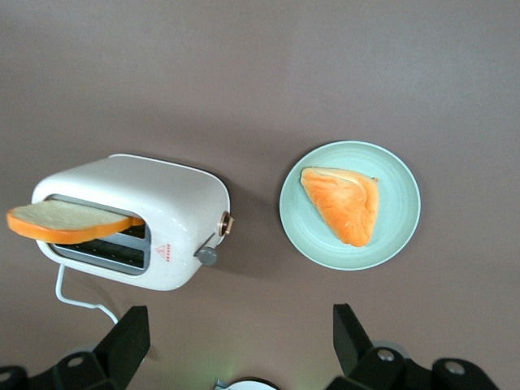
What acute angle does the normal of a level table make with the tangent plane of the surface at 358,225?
55°

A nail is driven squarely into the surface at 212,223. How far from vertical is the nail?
89°

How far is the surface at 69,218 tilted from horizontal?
85°

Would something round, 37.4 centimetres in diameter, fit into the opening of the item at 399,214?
nope

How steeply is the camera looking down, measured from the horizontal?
70°

